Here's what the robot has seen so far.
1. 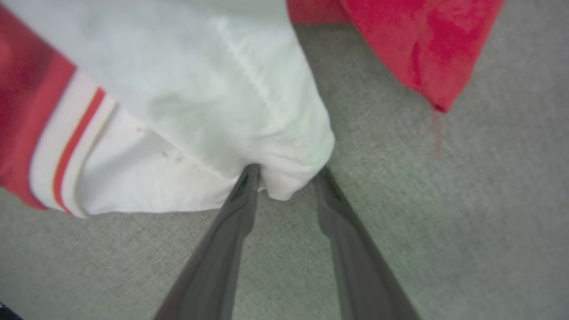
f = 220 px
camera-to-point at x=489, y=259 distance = 9.4 cm
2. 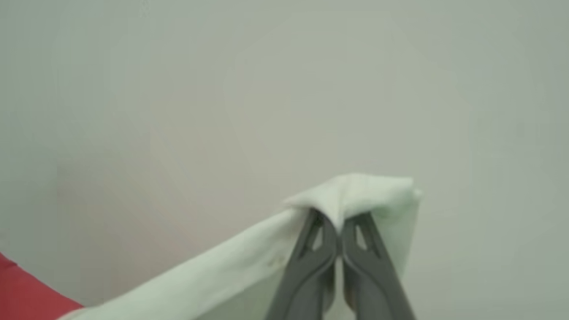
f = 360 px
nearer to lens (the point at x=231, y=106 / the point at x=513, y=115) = the point at x=513, y=115
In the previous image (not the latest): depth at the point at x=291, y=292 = 10.0 cm
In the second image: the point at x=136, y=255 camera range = 40.2 cm
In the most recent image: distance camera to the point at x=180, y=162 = 36.9 cm
